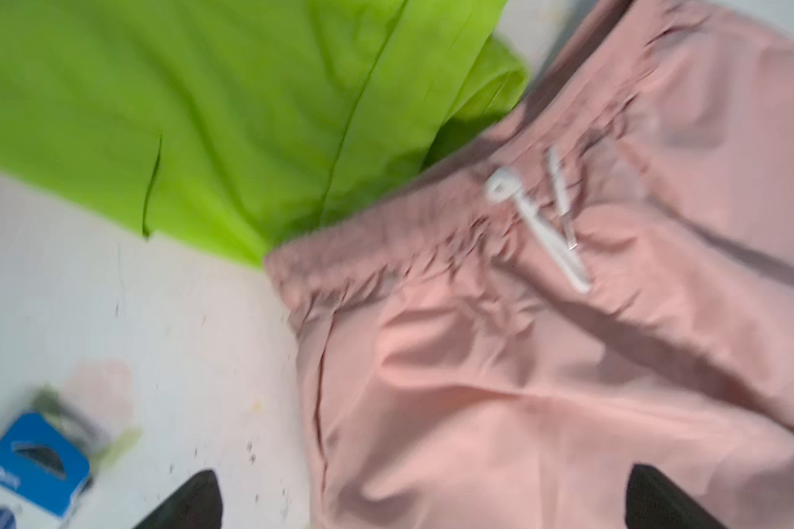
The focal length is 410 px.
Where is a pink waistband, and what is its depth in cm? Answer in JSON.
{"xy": [595, 72], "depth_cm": 26.3}
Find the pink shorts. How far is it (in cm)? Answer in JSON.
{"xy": [788, 349], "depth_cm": 25.6}
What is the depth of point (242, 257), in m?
0.226
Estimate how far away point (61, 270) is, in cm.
23.2
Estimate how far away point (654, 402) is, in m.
0.219
